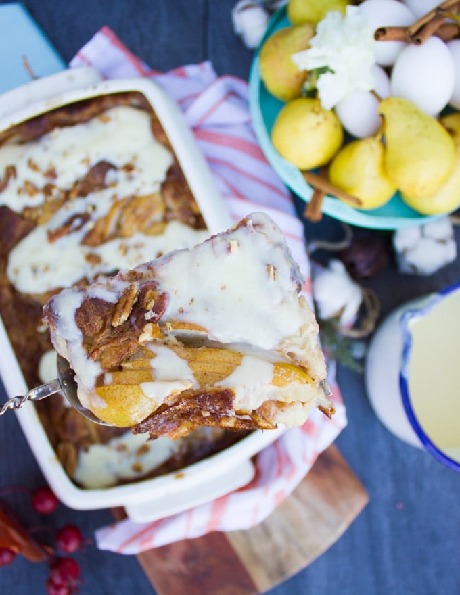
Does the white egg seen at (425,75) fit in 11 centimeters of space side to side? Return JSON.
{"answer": true}

